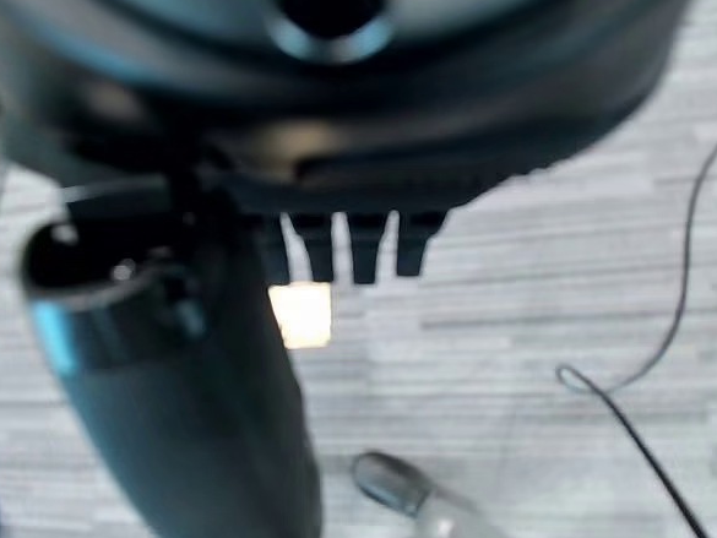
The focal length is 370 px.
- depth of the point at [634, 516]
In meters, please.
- It's 0.520 meters away.
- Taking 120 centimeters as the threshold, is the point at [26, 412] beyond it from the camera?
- No.
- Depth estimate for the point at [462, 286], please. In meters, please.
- About 0.638 meters from the camera.
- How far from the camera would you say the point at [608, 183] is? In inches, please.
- 25.3 inches or so.
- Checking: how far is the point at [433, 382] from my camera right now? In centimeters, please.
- The point at [433, 382] sits about 60.5 centimeters away.
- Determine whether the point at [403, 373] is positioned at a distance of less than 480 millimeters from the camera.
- No.
